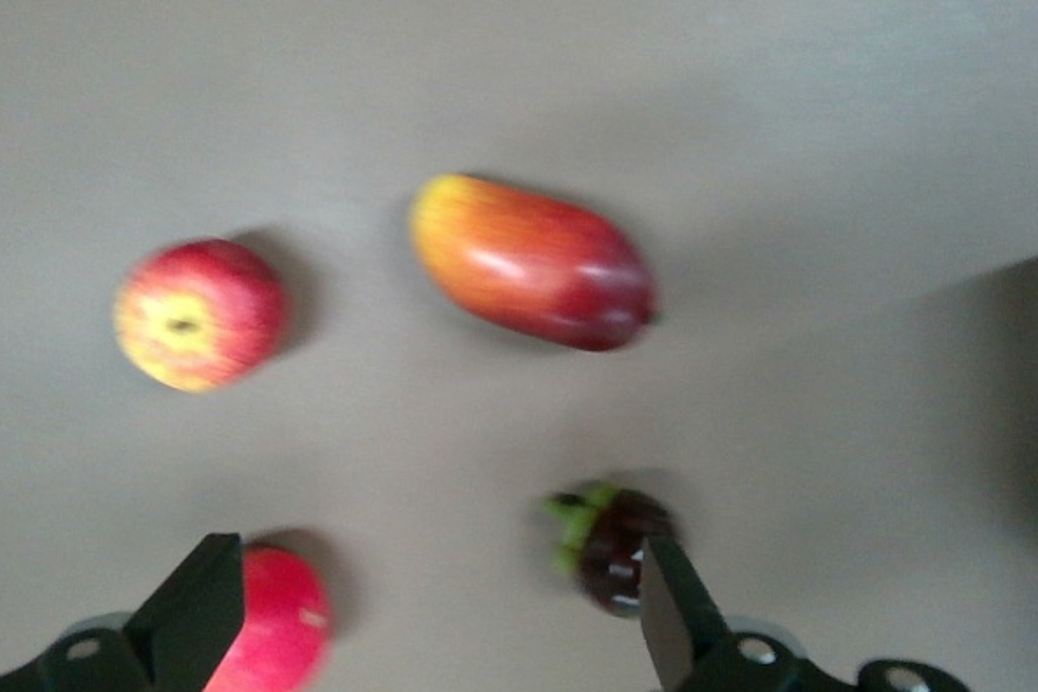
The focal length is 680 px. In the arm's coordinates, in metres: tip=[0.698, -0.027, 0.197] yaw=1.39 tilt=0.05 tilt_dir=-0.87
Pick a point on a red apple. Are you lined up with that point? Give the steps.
Red apple: pixel (278, 652)
Going straight down, the gripper lands at: (478, 383)
Offset right in the picture ~ -0.099 m
Offset up in the picture ~ -0.122 m
Picture right, in the arm's axes = (cos(yaw), sin(yaw)) = (cos(1.39), sin(1.39)) = (0.180, 0.984)
Picture up, in the arm's axes = (-sin(yaw), cos(yaw)) = (-0.984, 0.180)
Move = offset right * picture right + offset up * picture up = -0.099 * (0.180, 0.984) + (-0.122) * (-0.984, 0.180) = (0.102, -0.119) m
Target = tip + move = (0.698, -0.027) + (0.102, -0.119) = (0.800, -0.146) m
Length of the move = sqrt(0.102**2 + (-0.119)**2) = 0.157 m
Lined up (within 0.02 m)? 0.157 >= 0.02, so no
